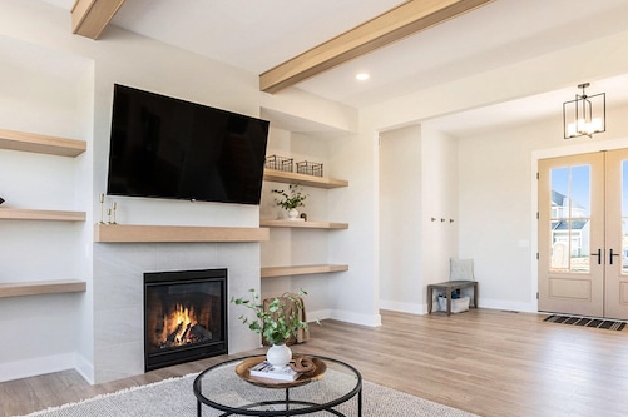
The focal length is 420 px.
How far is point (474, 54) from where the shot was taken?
13.5 ft

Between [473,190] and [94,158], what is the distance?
6.02m

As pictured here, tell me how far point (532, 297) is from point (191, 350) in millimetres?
5381

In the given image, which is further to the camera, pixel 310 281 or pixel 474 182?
pixel 474 182

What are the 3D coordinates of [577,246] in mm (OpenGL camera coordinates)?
(3994, -573, -6296)

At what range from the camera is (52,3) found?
10.9 feet

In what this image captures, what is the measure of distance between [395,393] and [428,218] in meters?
4.03

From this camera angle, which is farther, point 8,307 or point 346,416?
point 8,307

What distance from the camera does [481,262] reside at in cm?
723

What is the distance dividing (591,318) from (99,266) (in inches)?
254

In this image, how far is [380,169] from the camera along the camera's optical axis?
7151 millimetres

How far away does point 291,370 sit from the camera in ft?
7.51

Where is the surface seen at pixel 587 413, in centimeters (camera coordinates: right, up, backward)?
(185, -139, -275)

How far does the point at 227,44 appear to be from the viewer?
3.98 m

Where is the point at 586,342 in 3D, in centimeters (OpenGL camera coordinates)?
(310, -153, -468)

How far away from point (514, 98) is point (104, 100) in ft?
12.8

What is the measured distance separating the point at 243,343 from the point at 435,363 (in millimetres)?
1943

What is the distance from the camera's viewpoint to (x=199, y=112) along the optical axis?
3950mm

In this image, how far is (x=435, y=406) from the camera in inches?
113

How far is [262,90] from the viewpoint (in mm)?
4704

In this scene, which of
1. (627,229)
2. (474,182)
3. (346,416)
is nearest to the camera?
(346,416)

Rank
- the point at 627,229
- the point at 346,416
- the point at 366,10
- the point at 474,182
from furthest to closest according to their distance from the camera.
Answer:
the point at 474,182 → the point at 627,229 → the point at 366,10 → the point at 346,416

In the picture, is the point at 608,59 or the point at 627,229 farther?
the point at 627,229
